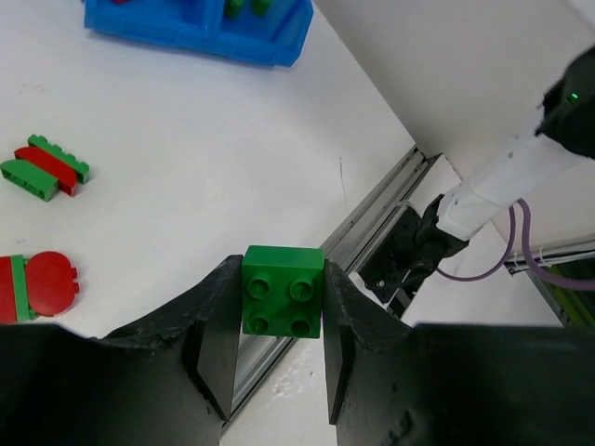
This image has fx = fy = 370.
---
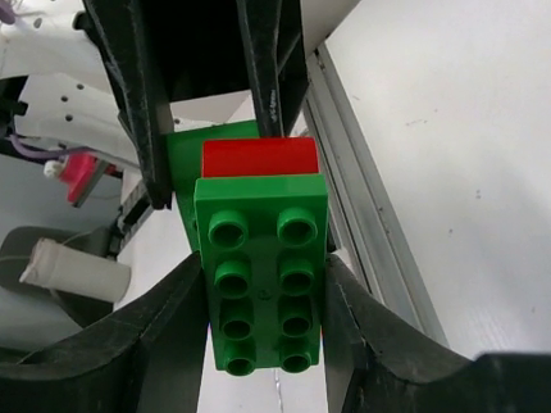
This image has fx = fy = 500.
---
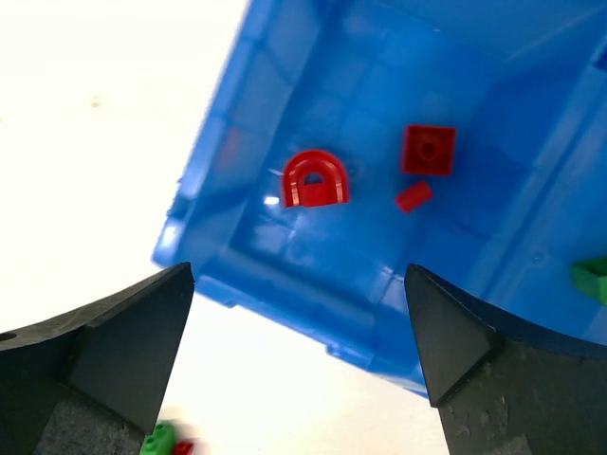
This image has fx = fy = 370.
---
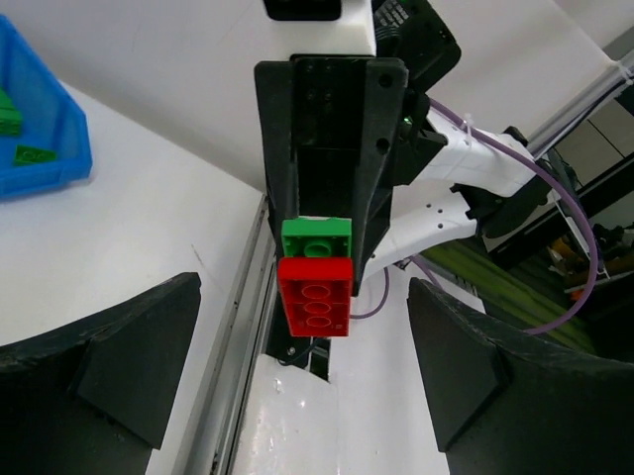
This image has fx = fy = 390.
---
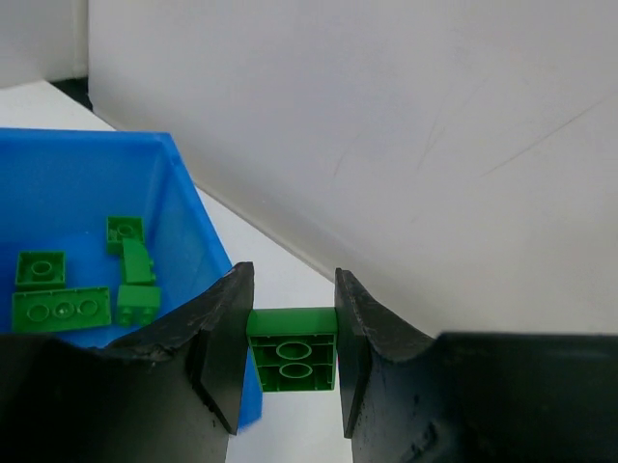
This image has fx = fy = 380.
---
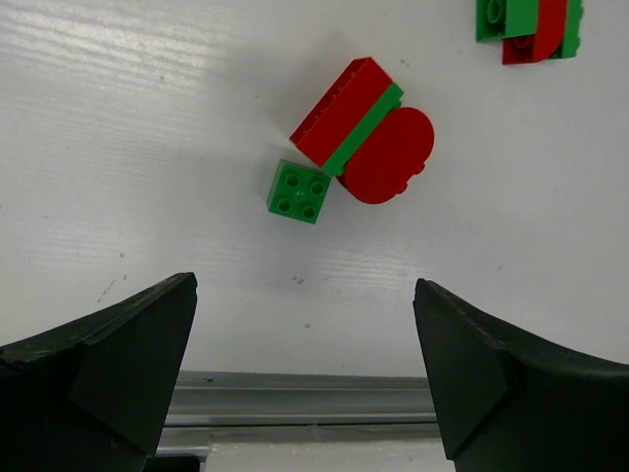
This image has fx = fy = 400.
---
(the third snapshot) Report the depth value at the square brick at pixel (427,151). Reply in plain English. The square brick at pixel (427,151) sits about 0.26m away.
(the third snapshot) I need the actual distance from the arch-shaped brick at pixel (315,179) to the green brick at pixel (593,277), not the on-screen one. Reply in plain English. About 0.20m, straight-line.
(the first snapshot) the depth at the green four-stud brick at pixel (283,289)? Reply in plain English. 0.14m or so.
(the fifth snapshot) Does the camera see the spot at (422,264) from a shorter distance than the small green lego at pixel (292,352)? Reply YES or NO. NO
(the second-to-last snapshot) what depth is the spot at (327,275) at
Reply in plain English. About 0.47m.
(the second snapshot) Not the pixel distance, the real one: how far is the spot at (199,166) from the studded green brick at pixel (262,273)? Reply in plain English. 0.05m or so.
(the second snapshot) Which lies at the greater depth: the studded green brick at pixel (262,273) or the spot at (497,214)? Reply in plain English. The spot at (497,214) is farther.
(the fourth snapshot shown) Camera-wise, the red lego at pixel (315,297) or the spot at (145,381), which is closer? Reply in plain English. The spot at (145,381) is closer.
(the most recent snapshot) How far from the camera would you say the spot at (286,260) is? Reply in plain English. 0.28m from the camera.
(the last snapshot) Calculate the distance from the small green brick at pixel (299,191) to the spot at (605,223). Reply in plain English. Estimated: 0.26m.
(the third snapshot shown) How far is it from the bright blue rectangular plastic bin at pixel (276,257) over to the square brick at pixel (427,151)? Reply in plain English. Around 0.14m, point to point.
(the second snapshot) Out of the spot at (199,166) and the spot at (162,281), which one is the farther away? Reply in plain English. My answer is the spot at (199,166).
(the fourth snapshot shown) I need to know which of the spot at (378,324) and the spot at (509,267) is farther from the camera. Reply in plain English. The farther one is the spot at (509,267).
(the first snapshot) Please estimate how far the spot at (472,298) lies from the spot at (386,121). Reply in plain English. Looks like 0.41m.
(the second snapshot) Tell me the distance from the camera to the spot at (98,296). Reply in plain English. 1.01m.
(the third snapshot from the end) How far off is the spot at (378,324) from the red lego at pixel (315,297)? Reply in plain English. Close to 0.62m.
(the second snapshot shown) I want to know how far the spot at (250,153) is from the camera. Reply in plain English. I'd say 0.13m.
